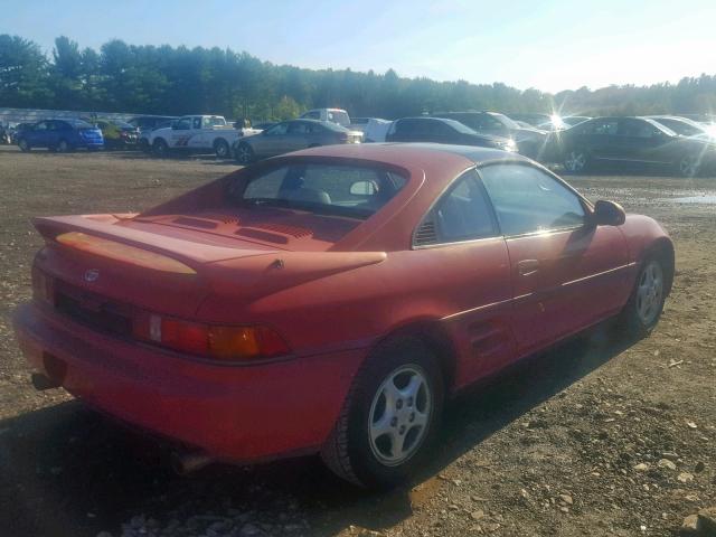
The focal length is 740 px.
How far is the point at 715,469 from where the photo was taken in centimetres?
340

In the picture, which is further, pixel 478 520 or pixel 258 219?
pixel 258 219

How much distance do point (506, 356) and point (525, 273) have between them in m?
0.44

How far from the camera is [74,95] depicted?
2482 inches

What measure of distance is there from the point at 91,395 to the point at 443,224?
5.73 feet

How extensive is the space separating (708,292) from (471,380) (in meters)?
3.94

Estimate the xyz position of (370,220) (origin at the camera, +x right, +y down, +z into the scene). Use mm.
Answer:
(57, -212, 3299)

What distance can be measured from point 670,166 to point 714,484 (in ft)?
60.9

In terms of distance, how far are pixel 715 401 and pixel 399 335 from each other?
216cm

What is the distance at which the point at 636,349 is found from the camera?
5.06 metres

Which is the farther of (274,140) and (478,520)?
(274,140)

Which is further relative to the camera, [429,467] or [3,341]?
[3,341]

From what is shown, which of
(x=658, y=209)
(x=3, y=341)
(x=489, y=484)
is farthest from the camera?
(x=658, y=209)

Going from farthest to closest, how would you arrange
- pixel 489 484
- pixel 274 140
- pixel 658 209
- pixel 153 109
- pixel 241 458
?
pixel 153 109, pixel 274 140, pixel 658 209, pixel 489 484, pixel 241 458

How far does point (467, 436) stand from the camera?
3.73 meters

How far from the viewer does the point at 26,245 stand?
26.4 feet

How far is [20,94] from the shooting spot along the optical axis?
203 feet

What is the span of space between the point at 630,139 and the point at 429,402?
62.8 ft

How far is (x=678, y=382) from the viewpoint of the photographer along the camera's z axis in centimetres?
445

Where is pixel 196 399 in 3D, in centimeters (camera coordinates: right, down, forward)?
(-57, 47, 262)

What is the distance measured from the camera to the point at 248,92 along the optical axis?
68625 millimetres

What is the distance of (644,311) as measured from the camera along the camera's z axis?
17.4 ft

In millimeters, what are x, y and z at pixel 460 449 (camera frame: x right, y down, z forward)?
(497, 878, 3598)
